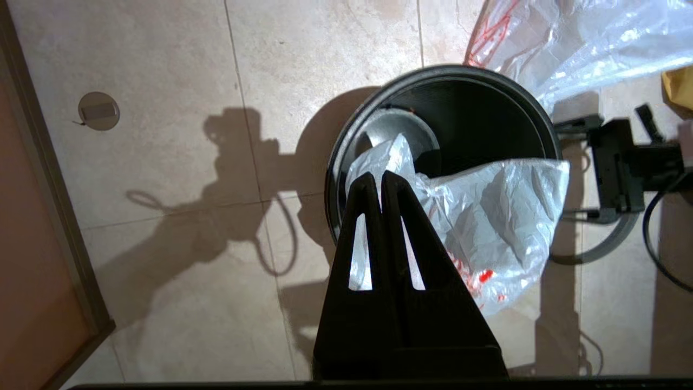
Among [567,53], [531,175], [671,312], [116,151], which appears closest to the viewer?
[531,175]

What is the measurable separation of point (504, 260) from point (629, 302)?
588mm

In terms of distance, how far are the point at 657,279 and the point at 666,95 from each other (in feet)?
1.224

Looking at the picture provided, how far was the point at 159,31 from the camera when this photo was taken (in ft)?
1.801

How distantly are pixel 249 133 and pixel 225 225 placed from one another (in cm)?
16.8

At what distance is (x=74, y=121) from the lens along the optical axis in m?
0.566

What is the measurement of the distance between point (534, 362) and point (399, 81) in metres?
0.729

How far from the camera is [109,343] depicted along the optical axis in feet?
2.158

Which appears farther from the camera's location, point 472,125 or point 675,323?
point 675,323

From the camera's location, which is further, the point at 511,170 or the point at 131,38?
the point at 131,38

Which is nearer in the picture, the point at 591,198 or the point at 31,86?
the point at 31,86

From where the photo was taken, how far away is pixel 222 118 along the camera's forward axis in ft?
1.930

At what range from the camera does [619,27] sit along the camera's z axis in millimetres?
436

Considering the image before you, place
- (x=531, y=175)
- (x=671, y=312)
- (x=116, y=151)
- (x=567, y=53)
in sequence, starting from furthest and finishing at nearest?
(x=671, y=312)
(x=116, y=151)
(x=567, y=53)
(x=531, y=175)

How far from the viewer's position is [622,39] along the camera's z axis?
1.443ft

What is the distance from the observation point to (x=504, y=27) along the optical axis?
0.538 meters

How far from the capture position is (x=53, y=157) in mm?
572

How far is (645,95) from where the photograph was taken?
64.1cm

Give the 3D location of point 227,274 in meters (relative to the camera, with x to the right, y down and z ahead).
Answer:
(-0.219, 0.140, 0.650)

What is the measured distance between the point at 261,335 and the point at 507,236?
0.506 m

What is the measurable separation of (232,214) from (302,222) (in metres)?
0.124

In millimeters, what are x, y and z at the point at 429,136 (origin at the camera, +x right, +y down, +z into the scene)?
(145, -109, 615)

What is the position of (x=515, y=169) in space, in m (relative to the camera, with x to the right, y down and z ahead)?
(0.185, -0.032, 0.384)
